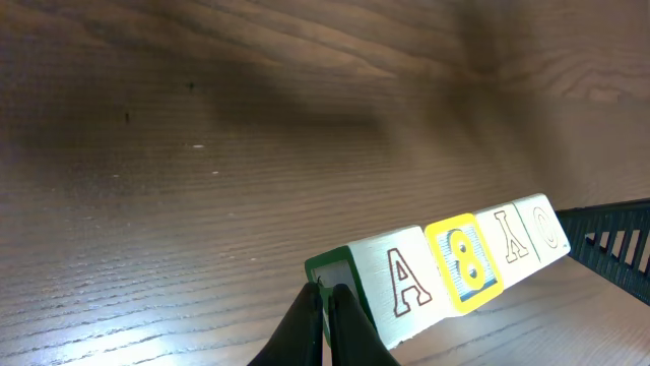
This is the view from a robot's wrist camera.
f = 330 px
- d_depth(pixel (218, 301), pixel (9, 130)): 4.7 centimetres
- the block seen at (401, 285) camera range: 9.3 centimetres
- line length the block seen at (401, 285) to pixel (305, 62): 18.1 centimetres
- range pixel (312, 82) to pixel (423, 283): 17.3 centimetres
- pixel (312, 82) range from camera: 23.2 centimetres
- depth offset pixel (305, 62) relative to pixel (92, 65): 6.4 centimetres
